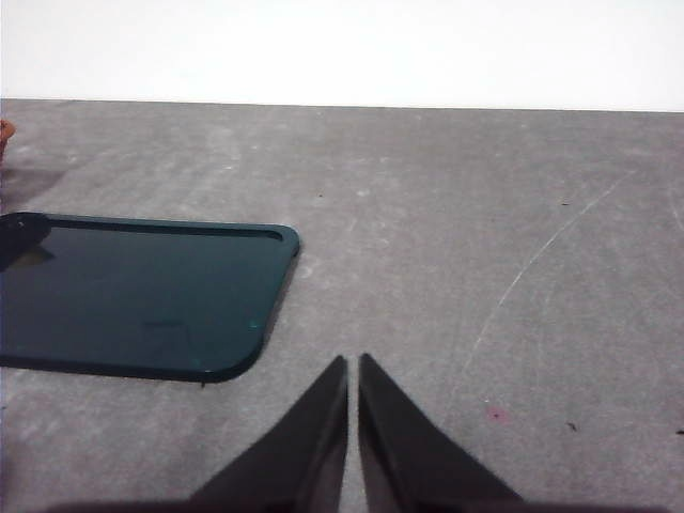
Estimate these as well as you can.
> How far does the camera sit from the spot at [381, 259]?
In camera coordinates, the spot at [381, 259] has a depth of 36.9 centimeters.
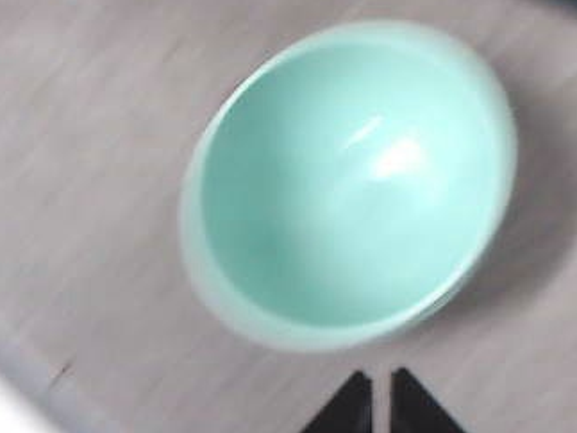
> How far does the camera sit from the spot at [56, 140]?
In camera coordinates, the spot at [56, 140] has a depth of 41.8 centimeters.
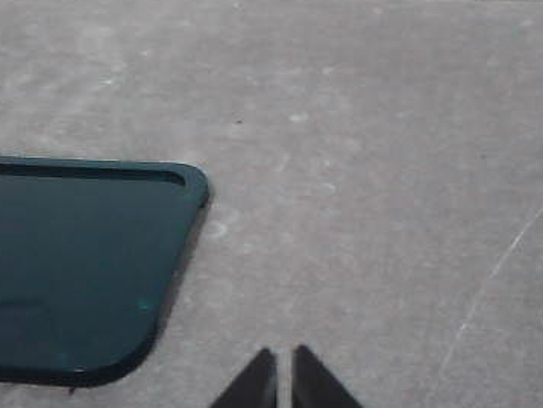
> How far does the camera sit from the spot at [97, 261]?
In camera coordinates, the spot at [97, 261] has a depth of 33.1 centimeters.
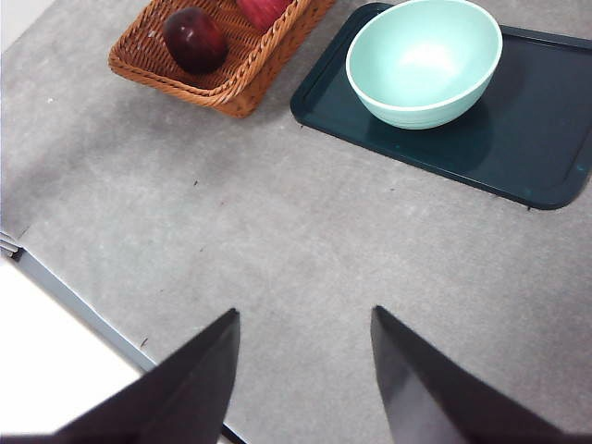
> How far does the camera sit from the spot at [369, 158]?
In camera coordinates, the spot at [369, 158] has a depth of 37.5 centimeters.
